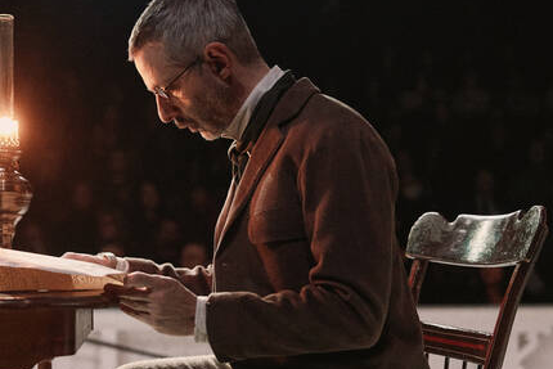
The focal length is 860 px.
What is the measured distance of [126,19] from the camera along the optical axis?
553cm

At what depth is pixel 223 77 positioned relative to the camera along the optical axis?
1.50 meters

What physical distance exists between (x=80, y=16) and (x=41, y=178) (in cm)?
109

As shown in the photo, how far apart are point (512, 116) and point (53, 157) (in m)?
2.92

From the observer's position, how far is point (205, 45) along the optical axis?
4.83 feet

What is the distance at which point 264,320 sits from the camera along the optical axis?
1.30m

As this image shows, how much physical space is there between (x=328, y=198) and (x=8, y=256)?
1.86 ft

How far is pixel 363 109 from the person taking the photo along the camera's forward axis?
5624 mm

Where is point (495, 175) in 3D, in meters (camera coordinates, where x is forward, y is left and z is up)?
(5.62, -1.38, 0.05)

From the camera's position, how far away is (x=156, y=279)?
138 cm

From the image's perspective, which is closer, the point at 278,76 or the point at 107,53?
the point at 278,76

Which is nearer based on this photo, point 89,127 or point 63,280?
point 63,280

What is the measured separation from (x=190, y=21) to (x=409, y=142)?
13.9 feet

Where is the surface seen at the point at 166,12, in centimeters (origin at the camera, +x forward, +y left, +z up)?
(147, 19, 29)

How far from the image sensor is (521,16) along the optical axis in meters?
5.81

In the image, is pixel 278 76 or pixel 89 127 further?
pixel 89 127

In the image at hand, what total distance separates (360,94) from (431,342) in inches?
154

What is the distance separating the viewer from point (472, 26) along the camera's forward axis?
5761 millimetres

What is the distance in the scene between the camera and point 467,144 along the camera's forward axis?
5.64 meters

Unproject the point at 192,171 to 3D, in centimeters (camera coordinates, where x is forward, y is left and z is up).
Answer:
(534, 52, 8)

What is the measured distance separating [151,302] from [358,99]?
437cm
